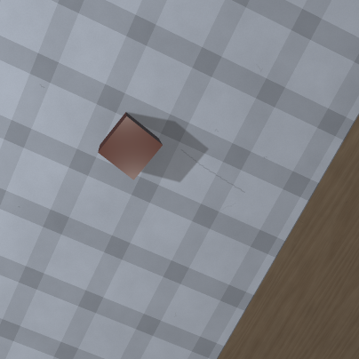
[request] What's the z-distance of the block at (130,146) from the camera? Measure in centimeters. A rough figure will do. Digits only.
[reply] 29
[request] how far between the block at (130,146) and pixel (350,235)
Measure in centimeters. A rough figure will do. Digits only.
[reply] 111
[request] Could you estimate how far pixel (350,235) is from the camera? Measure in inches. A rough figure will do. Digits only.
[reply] 50
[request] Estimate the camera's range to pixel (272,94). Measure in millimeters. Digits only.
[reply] 334
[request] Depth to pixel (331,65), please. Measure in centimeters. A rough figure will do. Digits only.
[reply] 33
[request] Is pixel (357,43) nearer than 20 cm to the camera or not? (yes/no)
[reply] No
